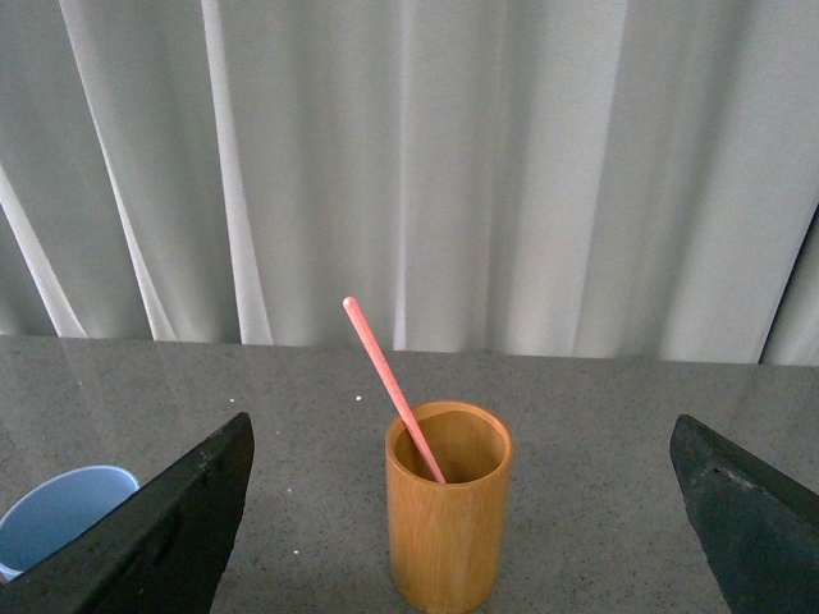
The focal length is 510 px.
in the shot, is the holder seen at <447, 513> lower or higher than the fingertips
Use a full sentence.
The holder seen at <447, 513> is lower in the shot.
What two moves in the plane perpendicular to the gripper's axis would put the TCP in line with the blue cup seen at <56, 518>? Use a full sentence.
To line the gripper up with the blue cup seen at <56, 518> in its own frame, it should move 24.1 cm left and 21.2 cm down.
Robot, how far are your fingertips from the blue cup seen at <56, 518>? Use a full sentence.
The Euclidean distance from the gripper fingertips to the blue cup seen at <56, 518> is 35.1 cm.
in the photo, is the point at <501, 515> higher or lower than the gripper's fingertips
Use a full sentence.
The point at <501, 515> is lower in the photo.
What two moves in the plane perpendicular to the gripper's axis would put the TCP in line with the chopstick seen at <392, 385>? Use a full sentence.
To line the gripper up with the chopstick seen at <392, 385> in its own frame, it should move 2.1 cm left and 13.8 cm down.
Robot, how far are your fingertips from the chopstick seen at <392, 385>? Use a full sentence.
The Euclidean distance from the gripper fingertips to the chopstick seen at <392, 385> is 23.5 cm.
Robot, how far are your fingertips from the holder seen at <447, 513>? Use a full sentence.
The Euclidean distance from the gripper fingertips to the holder seen at <447, 513> is 22.3 cm.
